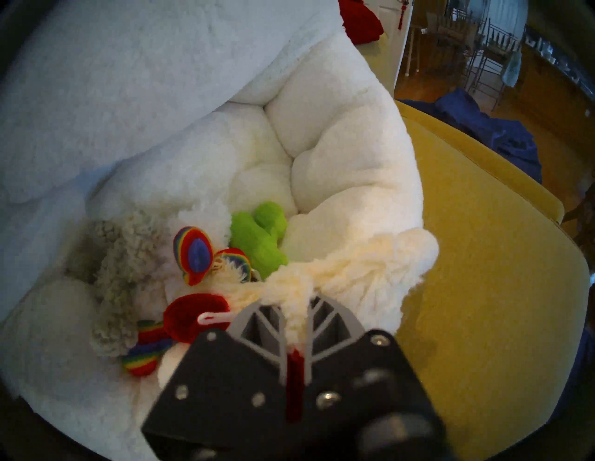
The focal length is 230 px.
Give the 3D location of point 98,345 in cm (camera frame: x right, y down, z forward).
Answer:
(-11.8, 6.8, 11.0)

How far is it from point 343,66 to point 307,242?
0.22 meters

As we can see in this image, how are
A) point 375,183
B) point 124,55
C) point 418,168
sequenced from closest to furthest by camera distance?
1. point 124,55
2. point 375,183
3. point 418,168

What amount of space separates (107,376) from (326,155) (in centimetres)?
28.2

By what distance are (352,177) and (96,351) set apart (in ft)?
0.85

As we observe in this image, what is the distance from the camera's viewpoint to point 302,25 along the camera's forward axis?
207mm

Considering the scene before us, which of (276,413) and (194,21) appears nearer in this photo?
(276,413)

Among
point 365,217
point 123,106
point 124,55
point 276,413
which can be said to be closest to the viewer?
point 276,413

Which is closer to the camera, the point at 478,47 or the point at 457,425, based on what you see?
the point at 457,425

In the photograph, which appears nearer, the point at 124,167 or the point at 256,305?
the point at 256,305

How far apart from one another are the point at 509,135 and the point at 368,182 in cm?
255.0

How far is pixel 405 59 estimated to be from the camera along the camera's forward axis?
7.667 ft

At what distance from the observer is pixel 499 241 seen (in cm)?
33.5

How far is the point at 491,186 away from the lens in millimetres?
425

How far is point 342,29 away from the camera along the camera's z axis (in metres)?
0.26

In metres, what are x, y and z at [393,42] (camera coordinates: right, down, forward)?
(0.853, -1.662, 1.724)

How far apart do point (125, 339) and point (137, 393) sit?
33 mm

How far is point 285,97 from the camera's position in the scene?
0.30 m

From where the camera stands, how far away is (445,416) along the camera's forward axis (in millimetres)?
210

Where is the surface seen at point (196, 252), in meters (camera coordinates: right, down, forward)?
(-0.058, 0.013, 0.129)

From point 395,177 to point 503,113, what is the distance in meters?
3.33

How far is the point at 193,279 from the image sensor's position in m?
0.13

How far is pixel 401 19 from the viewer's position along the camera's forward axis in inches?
60.66
